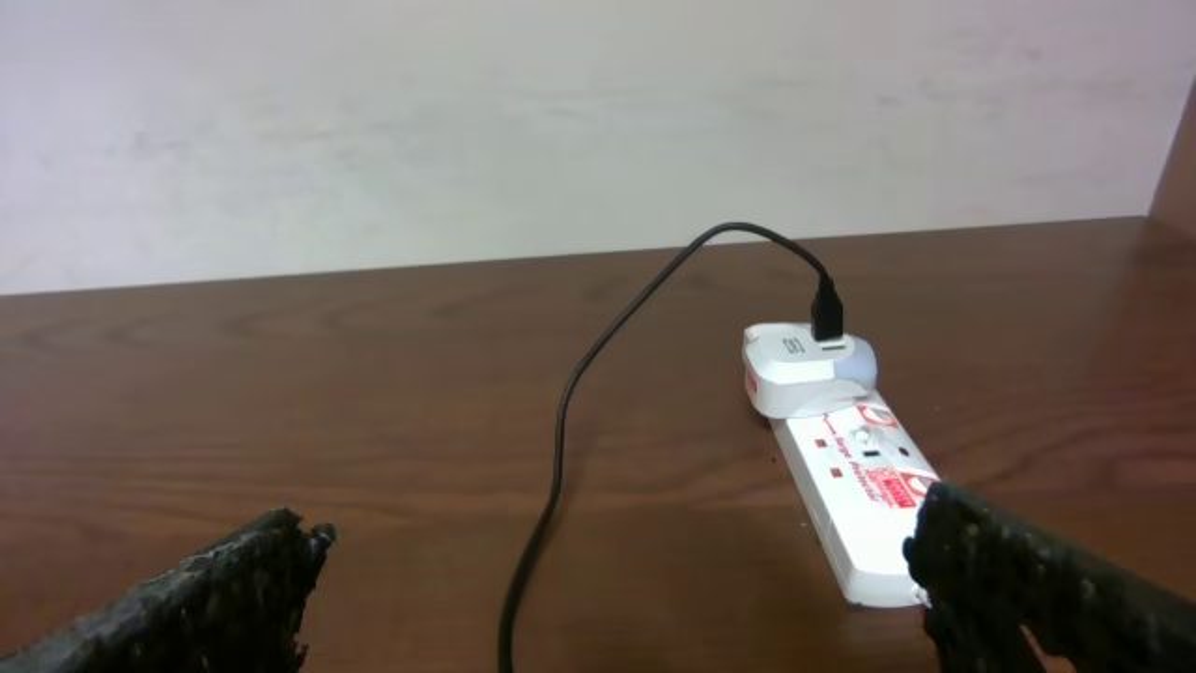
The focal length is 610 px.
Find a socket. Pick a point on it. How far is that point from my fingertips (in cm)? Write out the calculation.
Where the fingertips would meet: pixel (591, 556), depth ≈ 9.5 cm
Socket: pixel (851, 473), depth ≈ 30.5 cm
Forward = object depth − fingertip depth = 30.5 − 9.5 = 21.0 cm
Right of the fingertips ≈ 13.1 cm
Down from the fingertips ≈ 3.6 cm
Total distance = √(forward² + right² + down²) = √(21.0² + 13.1² + 3.6²) = 25.0 cm
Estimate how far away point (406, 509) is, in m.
0.338
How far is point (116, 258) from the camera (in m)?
0.628
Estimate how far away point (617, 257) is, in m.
0.620
